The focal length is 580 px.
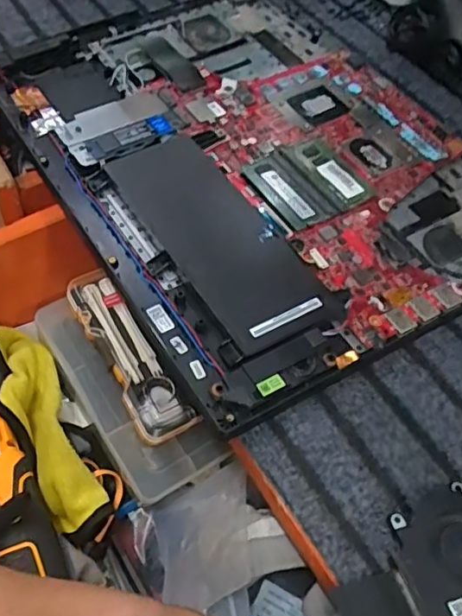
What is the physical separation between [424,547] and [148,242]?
24.7 cm

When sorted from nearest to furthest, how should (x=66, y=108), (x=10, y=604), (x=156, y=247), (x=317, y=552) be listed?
1. (x=10, y=604)
2. (x=317, y=552)
3. (x=156, y=247)
4. (x=66, y=108)

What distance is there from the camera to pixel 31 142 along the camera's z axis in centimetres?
45.0

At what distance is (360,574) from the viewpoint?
0.973ft

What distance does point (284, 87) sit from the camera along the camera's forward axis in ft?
1.67

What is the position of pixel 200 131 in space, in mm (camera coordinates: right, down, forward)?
(-28, -133, 461)

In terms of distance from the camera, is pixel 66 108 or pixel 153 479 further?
pixel 66 108

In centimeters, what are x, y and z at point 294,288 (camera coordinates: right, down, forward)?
(3.7, -1.0, 37.3)

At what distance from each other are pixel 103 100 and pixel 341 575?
0.40m

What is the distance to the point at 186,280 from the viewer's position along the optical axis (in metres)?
0.38

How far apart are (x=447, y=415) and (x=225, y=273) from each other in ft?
0.52

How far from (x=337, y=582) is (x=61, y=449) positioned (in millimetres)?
219

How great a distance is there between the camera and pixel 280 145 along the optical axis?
1.502 feet

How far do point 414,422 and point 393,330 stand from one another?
0.06m

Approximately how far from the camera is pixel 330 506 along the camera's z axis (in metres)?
0.32

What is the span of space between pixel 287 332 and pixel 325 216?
0.10m

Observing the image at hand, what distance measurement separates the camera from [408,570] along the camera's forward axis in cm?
29.2

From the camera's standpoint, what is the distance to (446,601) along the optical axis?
0.29 metres

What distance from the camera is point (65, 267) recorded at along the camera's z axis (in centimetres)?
48.5

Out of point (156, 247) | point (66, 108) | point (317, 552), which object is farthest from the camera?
point (66, 108)

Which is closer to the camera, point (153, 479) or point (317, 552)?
point (317, 552)

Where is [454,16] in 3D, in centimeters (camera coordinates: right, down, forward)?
(18.6, -24.8, 56.4)
